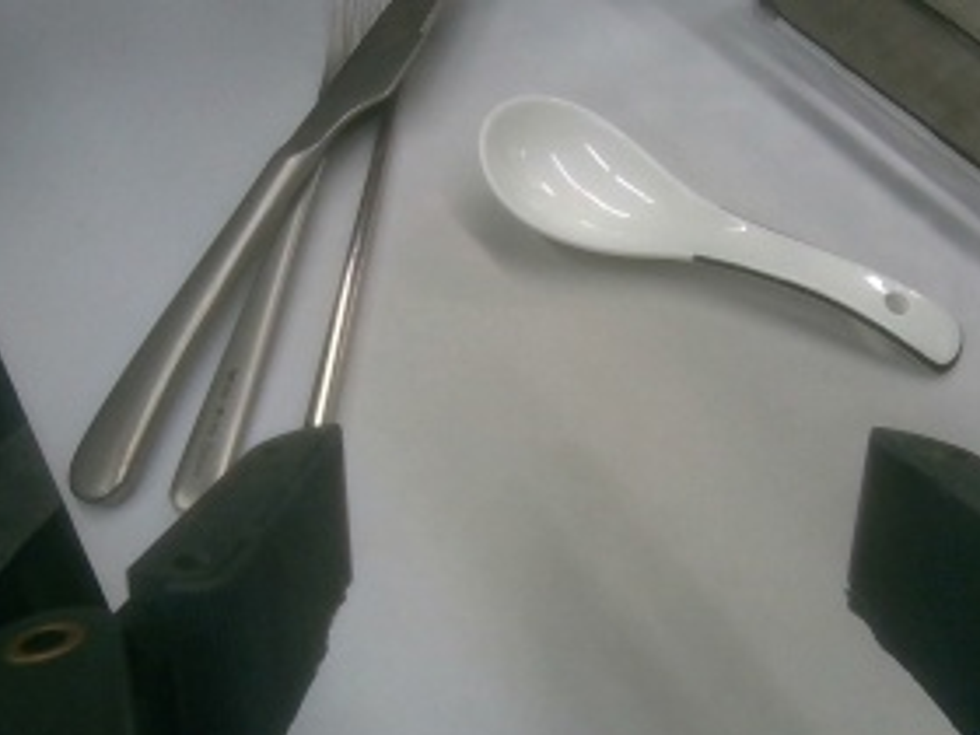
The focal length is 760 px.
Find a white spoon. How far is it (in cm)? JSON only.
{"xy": [575, 180], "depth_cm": 21.1}
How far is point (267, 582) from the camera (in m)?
0.074
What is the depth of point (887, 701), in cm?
15.7
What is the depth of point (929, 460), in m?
0.088
